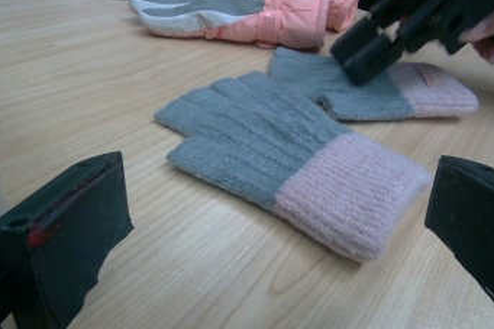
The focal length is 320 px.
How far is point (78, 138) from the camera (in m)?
0.19
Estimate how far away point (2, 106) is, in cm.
20.6
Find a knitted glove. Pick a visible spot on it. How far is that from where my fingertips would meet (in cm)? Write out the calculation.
Where the fingertips would meet: at (274, 176), depth ≈ 11.4 cm
Knitted glove: at (247, 13), depth ≈ 30.2 cm
Ahead = object depth - fingertip depth = 30.2 - 11.4 = 18.8 cm
Right of the fingertips ≈ -1.0 cm
Down from the fingertips ≈ -14.4 cm
Total distance = √(ahead² + right² + down²) = √(18.8² + (-1.0)² + (-14.4)²) = 23.7 cm
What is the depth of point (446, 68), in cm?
32.7
